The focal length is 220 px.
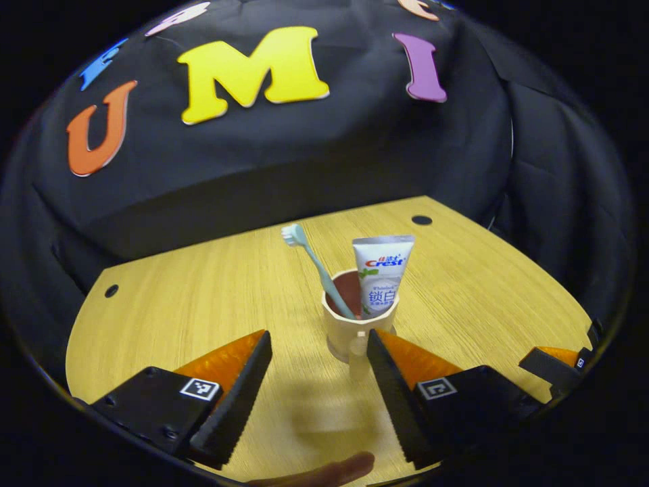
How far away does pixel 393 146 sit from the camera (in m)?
0.517

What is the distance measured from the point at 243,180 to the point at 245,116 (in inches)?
7.05

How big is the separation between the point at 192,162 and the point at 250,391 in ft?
1.714

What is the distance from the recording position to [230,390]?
0.061 metres

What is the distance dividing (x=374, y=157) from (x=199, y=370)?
0.594 m

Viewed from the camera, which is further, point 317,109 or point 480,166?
point 480,166

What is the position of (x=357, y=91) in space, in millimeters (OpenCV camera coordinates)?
(82, -421, 399)

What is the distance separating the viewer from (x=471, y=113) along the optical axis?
48.5cm

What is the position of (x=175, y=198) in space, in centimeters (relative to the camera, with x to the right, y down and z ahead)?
(-37.8, -13.3, 44.4)

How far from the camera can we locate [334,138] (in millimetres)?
465

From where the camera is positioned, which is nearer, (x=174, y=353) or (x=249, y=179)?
(x=174, y=353)

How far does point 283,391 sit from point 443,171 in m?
0.763

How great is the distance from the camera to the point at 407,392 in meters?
0.064

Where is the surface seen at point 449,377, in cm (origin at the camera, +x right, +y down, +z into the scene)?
(5.3, 6.3, 6.2)

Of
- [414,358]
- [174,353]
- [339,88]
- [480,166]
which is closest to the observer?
[414,358]

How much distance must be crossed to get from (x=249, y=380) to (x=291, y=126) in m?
0.505

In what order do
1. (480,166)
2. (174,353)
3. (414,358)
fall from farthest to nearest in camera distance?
(480,166)
(174,353)
(414,358)

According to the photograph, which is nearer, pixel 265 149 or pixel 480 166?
pixel 265 149

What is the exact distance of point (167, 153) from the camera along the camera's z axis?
0.366 metres

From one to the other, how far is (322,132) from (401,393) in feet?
1.742

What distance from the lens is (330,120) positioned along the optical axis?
0.429m

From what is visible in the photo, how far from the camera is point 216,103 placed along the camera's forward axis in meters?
0.334

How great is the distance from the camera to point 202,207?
488mm
